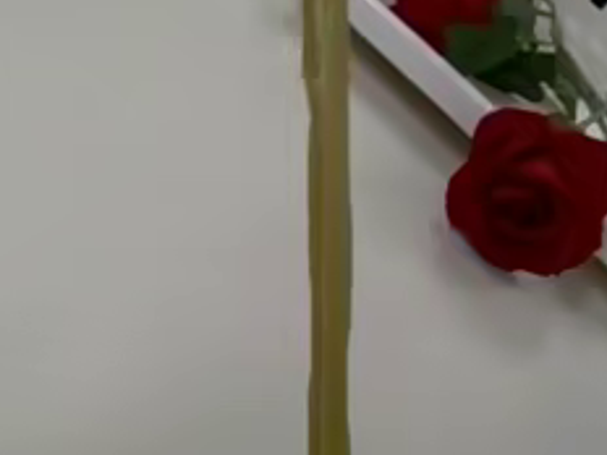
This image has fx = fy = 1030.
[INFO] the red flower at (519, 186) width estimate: 8.1 centimetres
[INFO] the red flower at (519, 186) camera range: 55.5 centimetres
